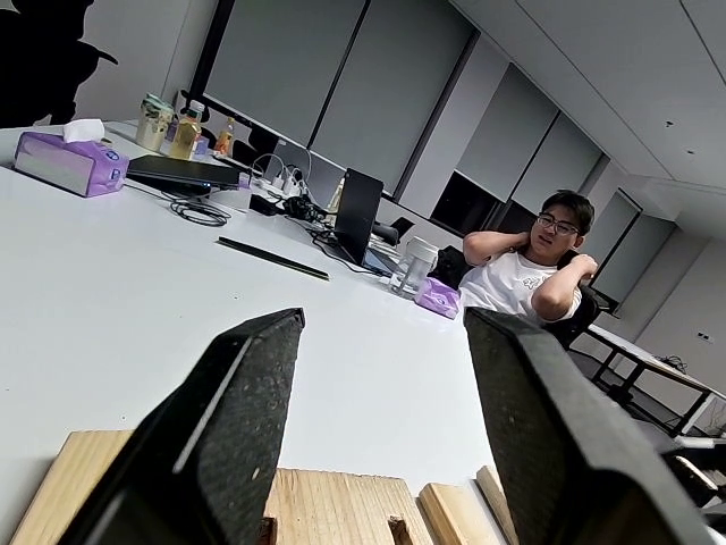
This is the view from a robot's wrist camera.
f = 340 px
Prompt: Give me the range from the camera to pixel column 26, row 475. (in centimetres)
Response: ~16.8cm.

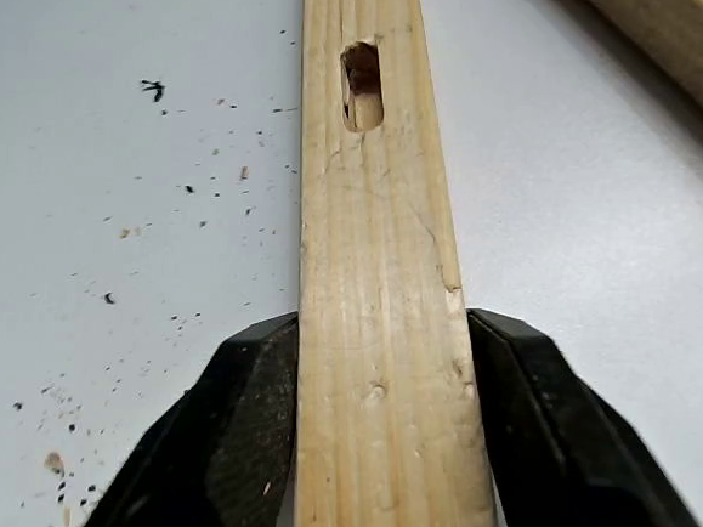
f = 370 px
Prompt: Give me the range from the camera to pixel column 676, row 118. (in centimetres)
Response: ~10.4cm.

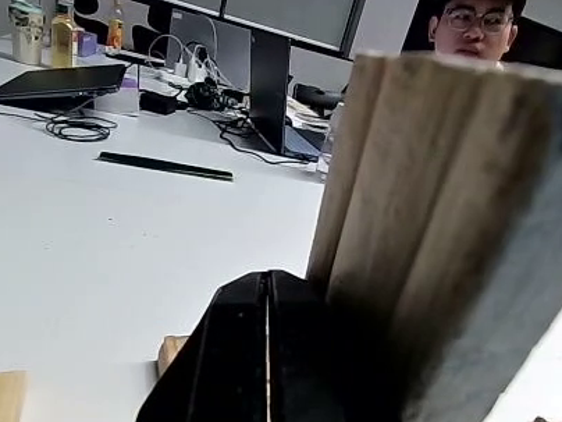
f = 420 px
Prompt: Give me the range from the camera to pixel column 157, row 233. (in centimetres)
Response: ~48.3cm.

